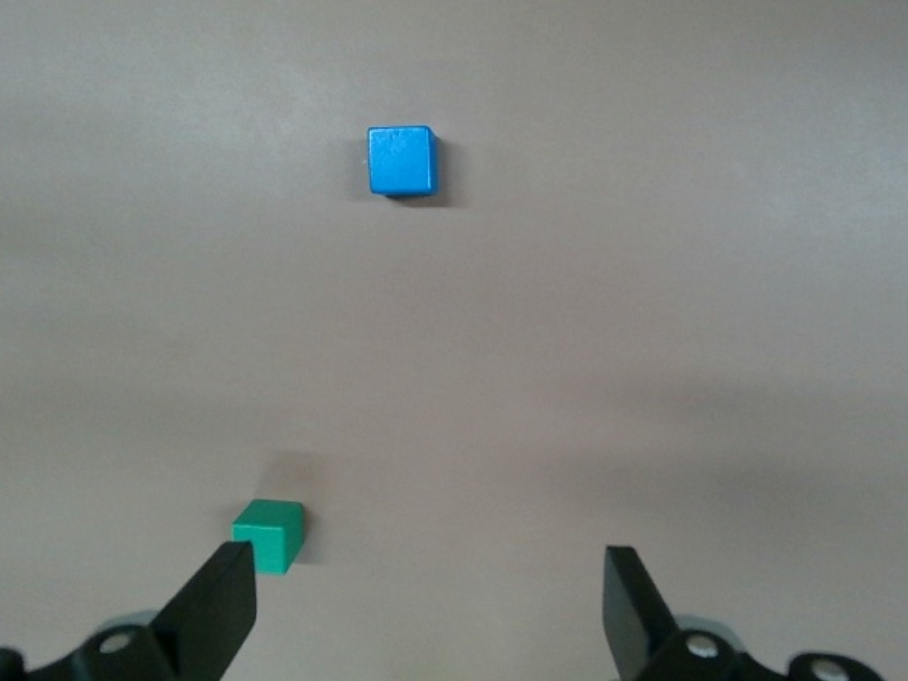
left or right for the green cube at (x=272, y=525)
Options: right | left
left

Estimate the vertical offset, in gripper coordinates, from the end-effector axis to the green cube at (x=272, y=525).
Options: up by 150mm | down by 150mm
down by 150mm

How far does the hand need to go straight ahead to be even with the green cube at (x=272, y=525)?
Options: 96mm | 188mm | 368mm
368mm

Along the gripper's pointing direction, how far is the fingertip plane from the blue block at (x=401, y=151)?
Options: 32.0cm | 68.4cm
32.0cm

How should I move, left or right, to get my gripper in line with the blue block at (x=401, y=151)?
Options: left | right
left

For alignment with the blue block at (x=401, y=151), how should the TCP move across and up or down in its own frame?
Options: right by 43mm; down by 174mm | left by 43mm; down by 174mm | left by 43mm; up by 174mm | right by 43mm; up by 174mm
left by 43mm; up by 174mm

